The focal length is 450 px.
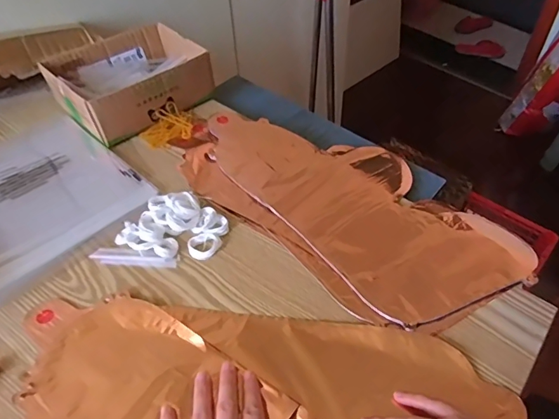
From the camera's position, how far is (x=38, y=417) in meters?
0.413

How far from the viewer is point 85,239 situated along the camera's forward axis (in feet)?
1.807

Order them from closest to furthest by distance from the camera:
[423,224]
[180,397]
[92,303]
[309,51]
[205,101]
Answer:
1. [180,397]
2. [92,303]
3. [423,224]
4. [205,101]
5. [309,51]

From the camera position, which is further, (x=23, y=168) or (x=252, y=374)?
(x=23, y=168)

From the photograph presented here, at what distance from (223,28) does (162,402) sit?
88.4cm

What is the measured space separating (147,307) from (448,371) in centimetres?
30.4

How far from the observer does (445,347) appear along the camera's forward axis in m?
0.422

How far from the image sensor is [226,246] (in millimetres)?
530

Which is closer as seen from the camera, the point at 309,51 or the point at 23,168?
the point at 23,168

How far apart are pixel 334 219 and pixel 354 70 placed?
2.123 m

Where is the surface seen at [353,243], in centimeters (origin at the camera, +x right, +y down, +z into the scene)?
(8.7, 4.0, 51.7)

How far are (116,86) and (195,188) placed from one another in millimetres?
224

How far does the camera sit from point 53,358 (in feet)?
1.471

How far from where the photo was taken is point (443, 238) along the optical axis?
0.517 m

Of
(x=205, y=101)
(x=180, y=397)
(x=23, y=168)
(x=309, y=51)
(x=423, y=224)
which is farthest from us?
(x=309, y=51)

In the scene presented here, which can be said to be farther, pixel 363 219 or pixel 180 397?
pixel 363 219

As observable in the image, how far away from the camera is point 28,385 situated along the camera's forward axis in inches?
17.01

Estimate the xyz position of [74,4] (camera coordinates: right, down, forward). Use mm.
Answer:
(-335, -340, 844)

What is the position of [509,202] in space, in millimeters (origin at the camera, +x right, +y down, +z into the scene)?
(1229, -38, 2279)

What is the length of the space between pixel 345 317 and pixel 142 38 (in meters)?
0.538

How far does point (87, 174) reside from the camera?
61.1 centimetres

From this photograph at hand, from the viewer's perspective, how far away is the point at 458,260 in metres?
0.495

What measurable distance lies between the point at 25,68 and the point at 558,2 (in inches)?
78.50
